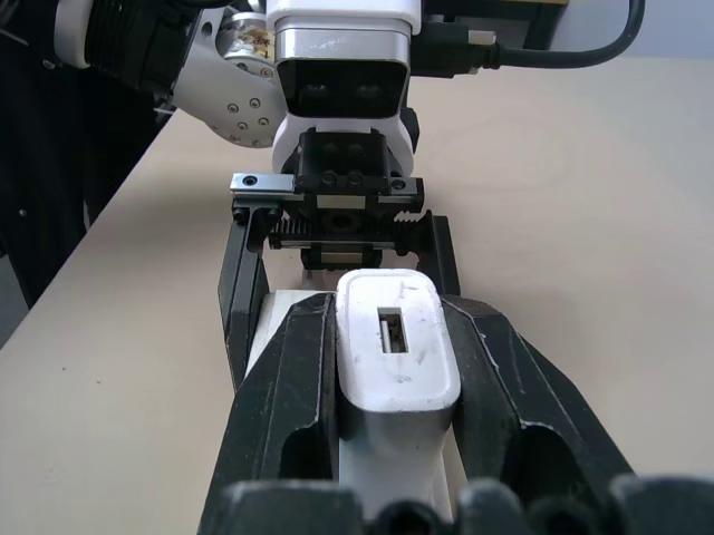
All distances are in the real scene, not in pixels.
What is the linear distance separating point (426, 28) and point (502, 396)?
0.123m

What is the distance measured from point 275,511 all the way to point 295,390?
0.019m

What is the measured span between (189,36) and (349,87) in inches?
4.21

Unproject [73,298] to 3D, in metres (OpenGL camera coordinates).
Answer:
(-0.134, -0.015, -0.210)

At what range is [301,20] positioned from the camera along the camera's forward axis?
124mm

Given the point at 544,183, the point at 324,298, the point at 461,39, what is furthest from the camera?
the point at 544,183

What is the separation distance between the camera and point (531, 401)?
0.201ft

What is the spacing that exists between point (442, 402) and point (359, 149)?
11.8 cm

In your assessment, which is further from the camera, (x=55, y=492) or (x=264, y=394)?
(x=55, y=492)

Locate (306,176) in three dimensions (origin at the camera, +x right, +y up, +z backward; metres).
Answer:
(-0.016, 0.033, -0.160)

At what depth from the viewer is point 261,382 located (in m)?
0.065

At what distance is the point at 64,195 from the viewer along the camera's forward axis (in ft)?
2.510

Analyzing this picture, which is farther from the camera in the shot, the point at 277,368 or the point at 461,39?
the point at 461,39

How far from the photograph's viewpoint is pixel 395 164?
192 millimetres

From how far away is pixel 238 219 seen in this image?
16.7 centimetres

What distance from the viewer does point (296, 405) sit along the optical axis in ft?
0.199

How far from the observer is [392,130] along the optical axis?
18.4cm
